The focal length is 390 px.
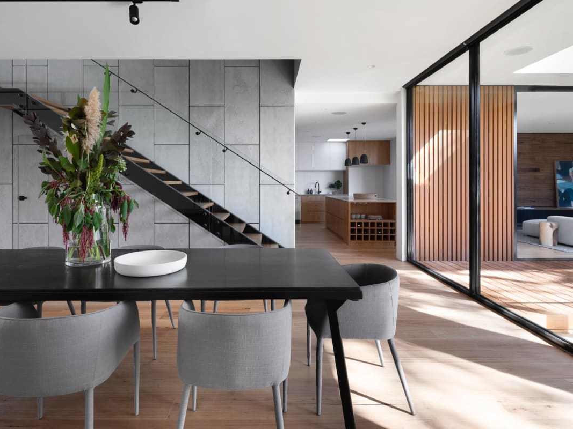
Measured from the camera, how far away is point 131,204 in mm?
2101

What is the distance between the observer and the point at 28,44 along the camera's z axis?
4166mm

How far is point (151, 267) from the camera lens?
69.4 inches

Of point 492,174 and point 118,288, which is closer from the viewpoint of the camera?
point 118,288

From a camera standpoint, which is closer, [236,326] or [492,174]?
[236,326]

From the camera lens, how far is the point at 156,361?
2665 millimetres

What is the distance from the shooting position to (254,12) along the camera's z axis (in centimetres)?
340

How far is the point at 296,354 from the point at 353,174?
1002cm

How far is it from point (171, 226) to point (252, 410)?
13.7ft

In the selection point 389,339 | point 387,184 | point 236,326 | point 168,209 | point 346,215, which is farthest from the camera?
point 387,184

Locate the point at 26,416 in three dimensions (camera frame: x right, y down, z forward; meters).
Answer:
(-1.35, 1.05, 1.98)

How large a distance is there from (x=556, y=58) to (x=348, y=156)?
709cm

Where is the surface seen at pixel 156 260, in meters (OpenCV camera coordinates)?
(-0.71, 0.25, 2.10)

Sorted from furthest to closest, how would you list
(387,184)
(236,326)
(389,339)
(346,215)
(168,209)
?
(387,184)
(346,215)
(168,209)
(389,339)
(236,326)

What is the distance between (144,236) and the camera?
5.91 meters

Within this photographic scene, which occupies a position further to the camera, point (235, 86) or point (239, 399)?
point (235, 86)

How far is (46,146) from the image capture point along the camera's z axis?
194cm

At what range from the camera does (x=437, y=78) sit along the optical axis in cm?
547

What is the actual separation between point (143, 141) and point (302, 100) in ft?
8.70

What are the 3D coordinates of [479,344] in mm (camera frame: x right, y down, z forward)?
(1462, 988, 2960)

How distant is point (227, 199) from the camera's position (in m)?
5.98

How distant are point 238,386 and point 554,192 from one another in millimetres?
11175

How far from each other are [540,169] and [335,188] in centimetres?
581
